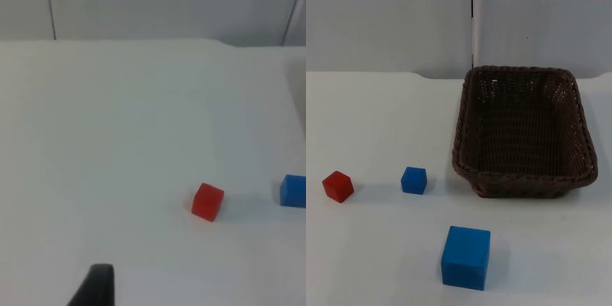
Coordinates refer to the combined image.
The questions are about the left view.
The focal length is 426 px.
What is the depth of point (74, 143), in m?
0.588
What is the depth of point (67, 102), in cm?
64.0
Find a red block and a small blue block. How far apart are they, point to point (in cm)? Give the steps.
Red block: pixel (207, 201), depth ≈ 49.0 cm
Small blue block: pixel (296, 190), depth ≈ 50.2 cm
Gap across the image ≈ 10.6 cm
Depth gap = 50.2 − 49.0 = 1.2 cm
Total distance = √(gap across the image² + depth gap²) = √(10.6² + 1.2²) = 10.7 cm
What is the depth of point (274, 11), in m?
0.713
